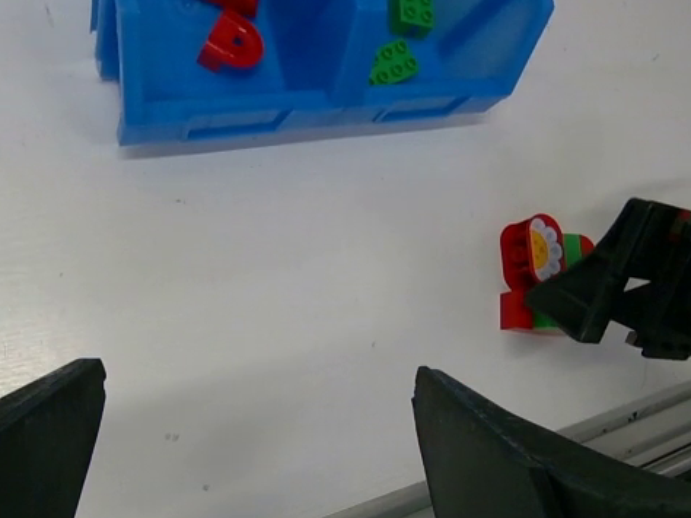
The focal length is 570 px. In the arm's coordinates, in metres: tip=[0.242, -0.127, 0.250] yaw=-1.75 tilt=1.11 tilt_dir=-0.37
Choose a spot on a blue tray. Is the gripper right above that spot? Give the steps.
Blue tray: at (322, 22)
Spot straight below the gripper: (137, 404)
Error right in the image ≈ 0.097 m
Error up in the image ≈ 0.248 m
Image right, in the arm's axes = (cos(yaw), sin(yaw)) = (cos(-1.75), sin(-1.75)) = (-0.178, -0.984)
Image up, in the arm's axes = (-sin(yaw), cos(yaw)) = (0.984, -0.178)
Move = error right · image right + error up · image up = 0.097 · (-0.178, -0.984) + 0.248 · (0.984, -0.178) = (0.227, -0.140) m
Goal = tip + move = (0.242, -0.127) + (0.227, -0.140) = (0.469, -0.267) m
Distance to move = √(0.227² + (-0.140)²) = 0.267 m
Lined up (within 0.02 m)? 0.267 ≥ 0.02, so no
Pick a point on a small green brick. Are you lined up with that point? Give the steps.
Small green brick: at (410, 6)
Spot straight below the gripper: (137, 404)
Error right in the image ≈ 0.197 m
Error up in the image ≈ 0.322 m
Image right, in the arm's axes = (cos(yaw), sin(yaw)) = (cos(-1.75), sin(-1.75)) = (-0.178, -0.984)
Image up, in the arm's axes = (-sin(yaw), cos(yaw)) = (0.984, -0.178)
Move = error right · image right + error up · image up = 0.197 · (-0.178, -0.984) + 0.322 · (0.984, -0.178) = (0.282, -0.251) m
Goal = tip + move = (0.242, -0.127) + (0.282, -0.251) = (0.524, -0.378) m
Distance to move = √(0.282² + (-0.251)²) = 0.378 m
Lined up (within 0.02 m)? 0.378 ≥ 0.02, so no
